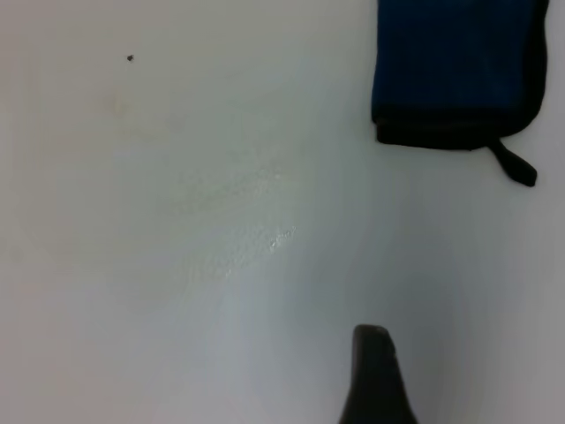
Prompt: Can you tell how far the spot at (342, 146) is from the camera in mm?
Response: 356 millimeters

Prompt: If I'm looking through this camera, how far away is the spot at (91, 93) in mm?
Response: 363 millimeters

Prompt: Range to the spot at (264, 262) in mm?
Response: 348 millimeters

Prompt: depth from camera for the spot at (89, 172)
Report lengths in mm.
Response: 356 millimeters

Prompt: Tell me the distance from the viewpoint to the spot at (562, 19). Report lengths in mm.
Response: 364 millimeters

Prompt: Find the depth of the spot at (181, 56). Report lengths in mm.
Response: 365 millimeters

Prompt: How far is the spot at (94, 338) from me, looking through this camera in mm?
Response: 344 millimeters

